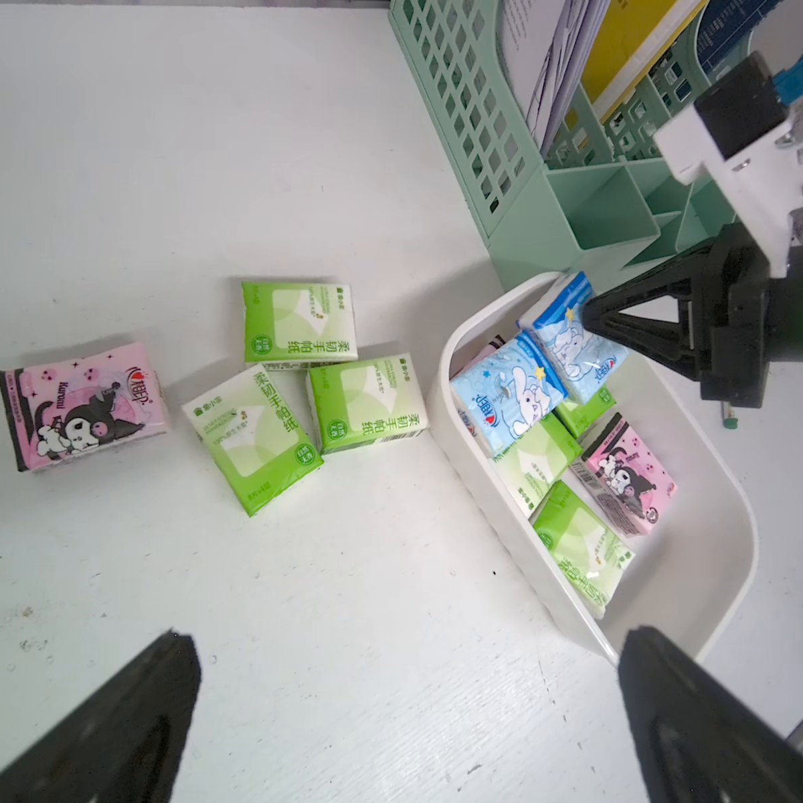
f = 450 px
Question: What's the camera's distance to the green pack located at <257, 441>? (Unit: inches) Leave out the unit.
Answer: 10.7

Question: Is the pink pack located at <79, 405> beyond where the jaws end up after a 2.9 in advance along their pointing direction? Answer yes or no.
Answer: yes

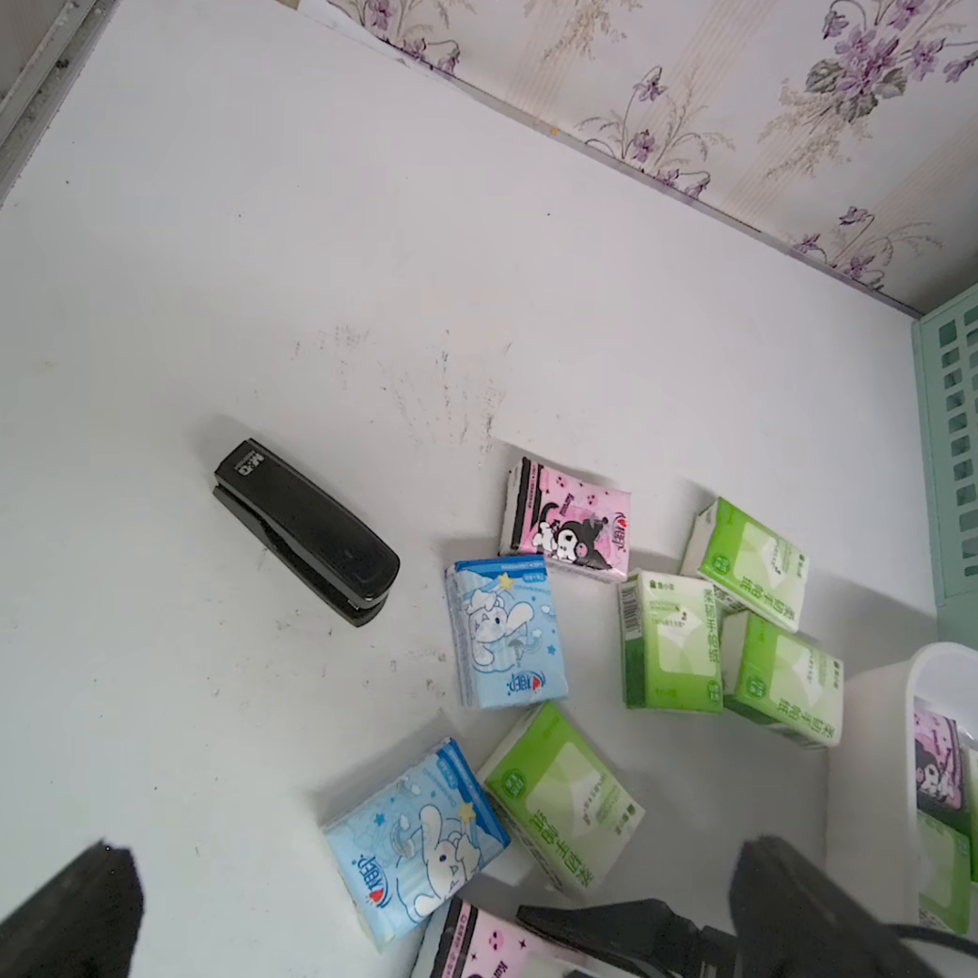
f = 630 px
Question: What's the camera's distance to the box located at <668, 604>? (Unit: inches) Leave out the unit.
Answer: 14.5

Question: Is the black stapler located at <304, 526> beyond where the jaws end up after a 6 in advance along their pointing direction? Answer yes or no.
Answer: yes

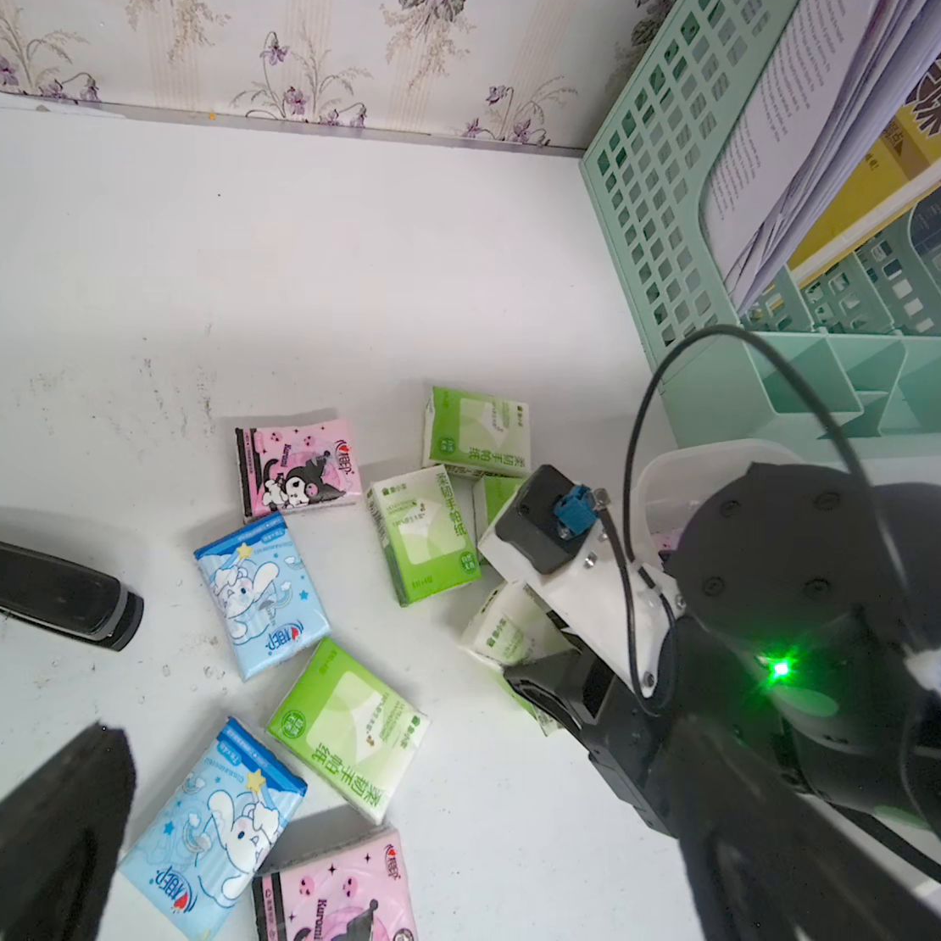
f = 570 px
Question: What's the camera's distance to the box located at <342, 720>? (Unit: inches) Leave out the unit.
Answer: 12.0

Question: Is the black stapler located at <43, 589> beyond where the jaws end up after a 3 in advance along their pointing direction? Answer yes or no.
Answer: yes

